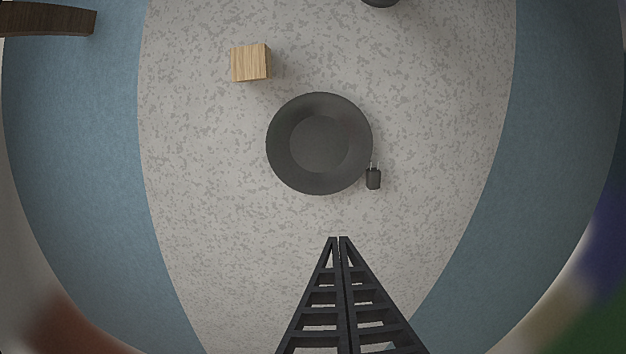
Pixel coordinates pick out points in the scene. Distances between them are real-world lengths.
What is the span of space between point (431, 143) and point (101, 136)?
1.745 m

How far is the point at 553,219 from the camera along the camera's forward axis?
52.25 inches

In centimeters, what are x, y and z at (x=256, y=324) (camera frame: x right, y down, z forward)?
(-17.7, 46.5, 58.1)

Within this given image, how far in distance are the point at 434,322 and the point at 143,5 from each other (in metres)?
3.512

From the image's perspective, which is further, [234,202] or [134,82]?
[134,82]

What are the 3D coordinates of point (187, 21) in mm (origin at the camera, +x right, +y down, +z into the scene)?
(-218, -270, 277)

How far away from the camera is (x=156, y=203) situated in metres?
0.411

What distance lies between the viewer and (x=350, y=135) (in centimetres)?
35.8

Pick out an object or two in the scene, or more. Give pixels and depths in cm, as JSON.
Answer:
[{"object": "block", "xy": [251, 63], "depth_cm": 27.2}, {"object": "plate", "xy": [319, 143], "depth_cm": 36.4}, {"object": "plug", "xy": [373, 177], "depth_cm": 36.6}]

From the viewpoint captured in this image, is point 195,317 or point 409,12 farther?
point 195,317

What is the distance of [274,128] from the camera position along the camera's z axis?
0.343 meters

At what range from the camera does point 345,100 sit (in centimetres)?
32.6

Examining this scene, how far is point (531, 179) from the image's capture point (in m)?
1.141

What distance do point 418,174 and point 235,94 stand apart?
357 millimetres

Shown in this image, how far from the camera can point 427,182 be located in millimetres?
398

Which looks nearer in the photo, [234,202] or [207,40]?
[207,40]

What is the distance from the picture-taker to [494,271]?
151.4 cm

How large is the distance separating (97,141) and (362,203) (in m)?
1.689
